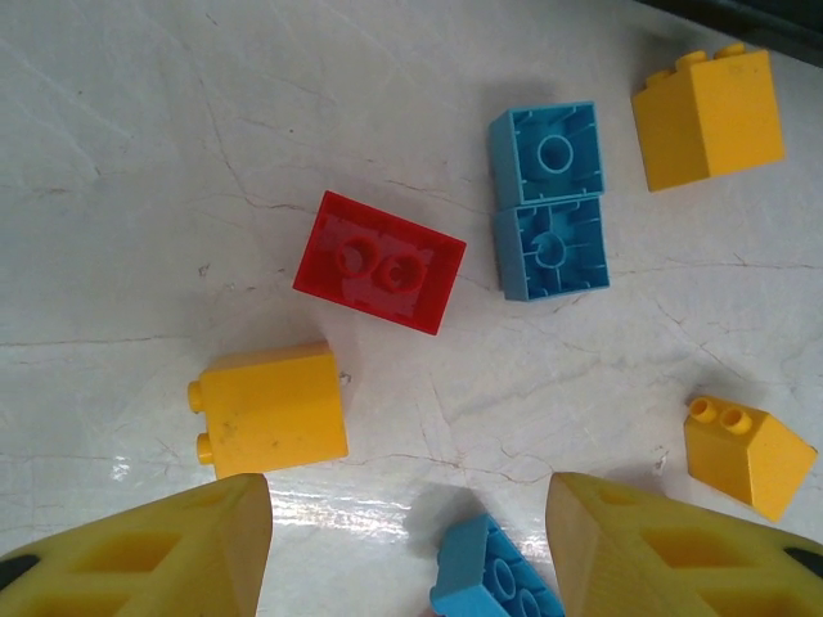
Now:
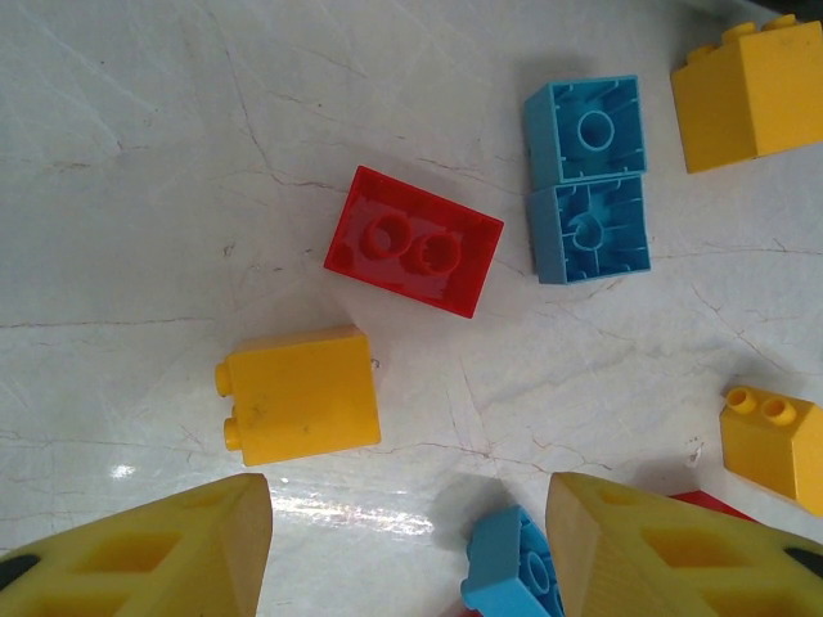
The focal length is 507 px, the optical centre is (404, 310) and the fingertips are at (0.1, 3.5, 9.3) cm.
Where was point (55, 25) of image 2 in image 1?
[35, 57]
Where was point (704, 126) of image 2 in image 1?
[662, 147]
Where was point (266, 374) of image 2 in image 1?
[237, 392]
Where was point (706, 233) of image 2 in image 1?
[668, 248]
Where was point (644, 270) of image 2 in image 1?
[605, 287]
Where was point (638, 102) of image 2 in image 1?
[596, 126]
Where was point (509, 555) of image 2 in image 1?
[475, 563]
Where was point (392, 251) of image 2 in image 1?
[360, 271]
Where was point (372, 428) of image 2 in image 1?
[340, 441]
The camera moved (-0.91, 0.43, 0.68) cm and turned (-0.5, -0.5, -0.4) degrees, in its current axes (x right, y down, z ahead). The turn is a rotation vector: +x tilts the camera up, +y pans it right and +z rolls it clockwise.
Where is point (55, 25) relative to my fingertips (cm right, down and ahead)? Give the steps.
Same point in image 1: (35, 57)
Lens distortion: small
Without the rotation = (35, 57) rotated by (0.5, 0.5, 0.4) degrees = (42, 51)
Disparity in y = 51 − 25 = 26 px
Pixels from centre = 51 − 310 = -259 px
Depth = (focal length × move down − pixels from centre × move ahead) ÷ disparity = (507 × 0.43 − (-259) × 0.68) ÷ 26 = (218.01 − (-176.12)) ÷ 26 = 394.13 ÷ 26 = 15.2 cm
Right of the camera ≈ -10.6 cm
Down from the camera ≈ -8.7 cm
Offset = (right, down, depth) − fingertips = (-10.6, -8.7, 15.2) − (0.1, 3.5, 9.3) = (-10.7, -12.2, 5.9) cm
Between the fingers? no
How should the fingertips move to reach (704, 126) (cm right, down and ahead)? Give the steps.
Same point in image 1: (662, 147)
Lens distortion: small
Without the rotation = (662, 147) rotated by (0.5, 0.5, 0.4) degrees = (669, 143)
Disparity in x = 669 − 704 = -35 px
Pixels from centre = 669 − 404 = 265 px
Depth = (focal length × move right − pixels from centre × move ahead) ÷ disparity = (507 × (-0.91) − 265 × 0.68) ÷ (-35) = (-461.37 − 180.2) ÷ (-35) = -641.57 ÷ (-35) = 18.3 cm
Right of the camera ≈ 11.0 cm
Down from the camera ≈ -6.7 cm
Offset = (right, down, depth) − fingertips = (11.0, -6.7, 18.3) − (0.1, 3.5, 9.3) = (10.9, -10.2, 9.0) cm
Between the fingers? no
